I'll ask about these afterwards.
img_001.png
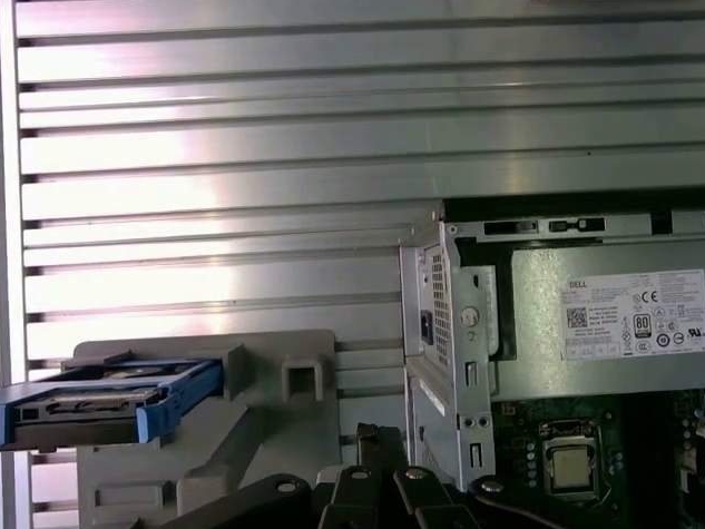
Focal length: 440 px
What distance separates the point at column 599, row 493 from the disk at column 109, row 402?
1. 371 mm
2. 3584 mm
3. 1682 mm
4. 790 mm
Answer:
1
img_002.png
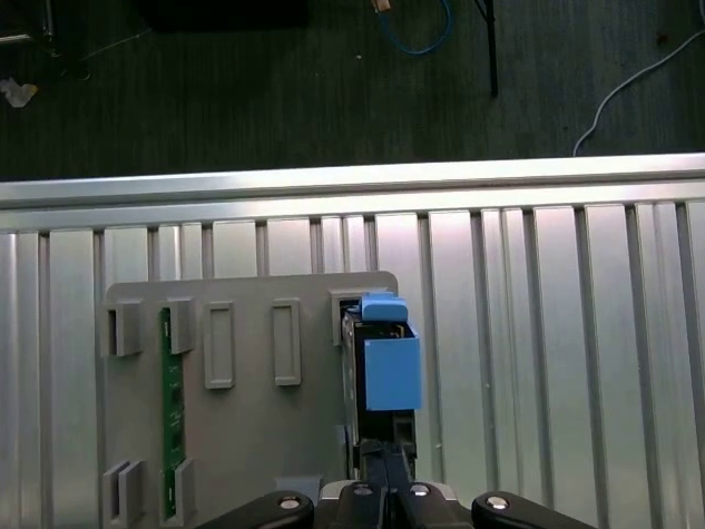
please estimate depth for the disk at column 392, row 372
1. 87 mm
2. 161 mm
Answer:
2
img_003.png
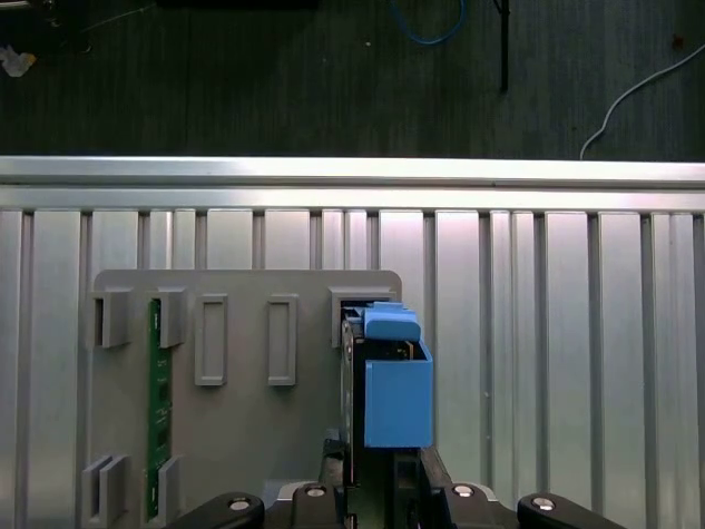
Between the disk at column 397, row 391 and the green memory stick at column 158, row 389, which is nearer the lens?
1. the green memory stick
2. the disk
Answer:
2
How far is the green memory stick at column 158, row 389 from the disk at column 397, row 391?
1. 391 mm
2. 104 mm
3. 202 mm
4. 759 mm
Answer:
3
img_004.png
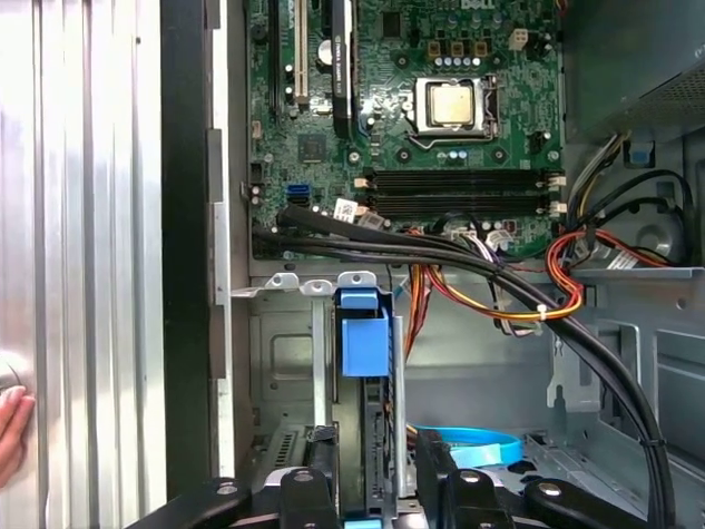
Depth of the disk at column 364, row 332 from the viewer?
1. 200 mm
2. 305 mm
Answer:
1
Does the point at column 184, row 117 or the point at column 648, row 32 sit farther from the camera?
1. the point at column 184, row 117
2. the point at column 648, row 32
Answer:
2
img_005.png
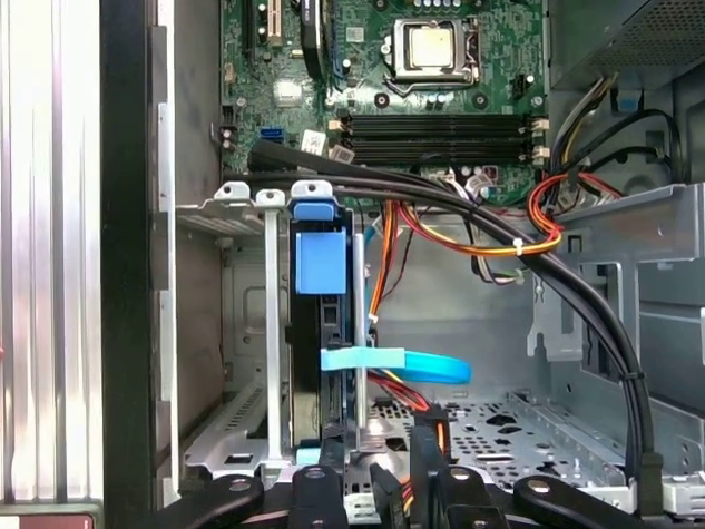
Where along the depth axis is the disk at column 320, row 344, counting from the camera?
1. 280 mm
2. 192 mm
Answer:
2
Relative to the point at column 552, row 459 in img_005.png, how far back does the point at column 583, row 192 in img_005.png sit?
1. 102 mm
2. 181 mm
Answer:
1
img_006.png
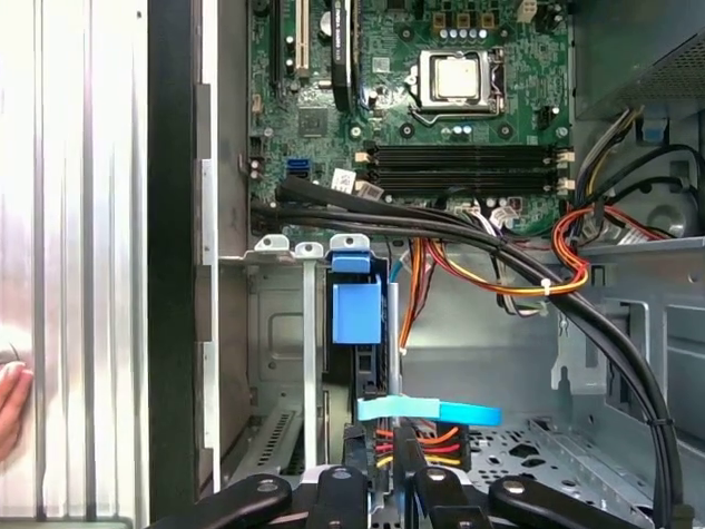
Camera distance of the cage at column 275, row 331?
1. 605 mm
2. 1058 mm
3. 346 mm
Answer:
3
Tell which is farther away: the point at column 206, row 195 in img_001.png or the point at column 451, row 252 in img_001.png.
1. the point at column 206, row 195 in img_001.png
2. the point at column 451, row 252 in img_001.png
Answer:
1
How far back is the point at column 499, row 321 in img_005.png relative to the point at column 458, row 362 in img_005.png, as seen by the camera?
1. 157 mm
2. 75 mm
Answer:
1
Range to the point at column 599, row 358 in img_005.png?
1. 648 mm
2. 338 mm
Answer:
2
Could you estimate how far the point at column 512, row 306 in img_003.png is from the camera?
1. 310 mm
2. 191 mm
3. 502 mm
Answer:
1
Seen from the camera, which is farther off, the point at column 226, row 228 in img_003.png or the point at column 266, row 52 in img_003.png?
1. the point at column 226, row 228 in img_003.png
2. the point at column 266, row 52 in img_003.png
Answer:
2
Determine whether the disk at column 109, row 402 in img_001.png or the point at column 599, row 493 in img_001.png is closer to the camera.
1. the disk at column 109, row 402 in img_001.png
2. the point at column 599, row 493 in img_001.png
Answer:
1
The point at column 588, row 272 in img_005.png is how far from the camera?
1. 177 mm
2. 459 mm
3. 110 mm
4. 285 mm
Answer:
4
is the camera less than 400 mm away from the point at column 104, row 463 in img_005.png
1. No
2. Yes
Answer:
2
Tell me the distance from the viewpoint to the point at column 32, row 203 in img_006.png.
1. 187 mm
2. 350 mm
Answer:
2
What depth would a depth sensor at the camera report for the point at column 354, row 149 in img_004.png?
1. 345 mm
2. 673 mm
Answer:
1
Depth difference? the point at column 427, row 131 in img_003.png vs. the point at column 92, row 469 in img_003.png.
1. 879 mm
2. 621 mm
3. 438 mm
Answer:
1
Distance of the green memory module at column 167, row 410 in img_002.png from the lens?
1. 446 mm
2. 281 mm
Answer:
2
